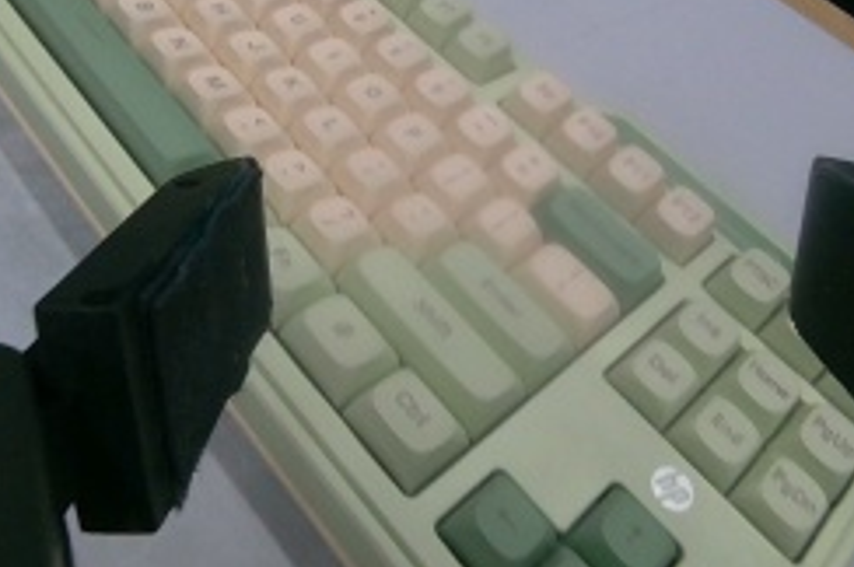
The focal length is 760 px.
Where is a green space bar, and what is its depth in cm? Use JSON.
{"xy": [131, 99], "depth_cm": 19.8}
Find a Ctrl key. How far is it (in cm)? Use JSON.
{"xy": [407, 428], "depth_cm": 15.7}
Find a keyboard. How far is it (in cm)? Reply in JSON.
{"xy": [547, 418], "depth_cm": 17.4}
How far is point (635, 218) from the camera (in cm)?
22.1
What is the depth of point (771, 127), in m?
0.34
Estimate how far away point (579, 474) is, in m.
0.17
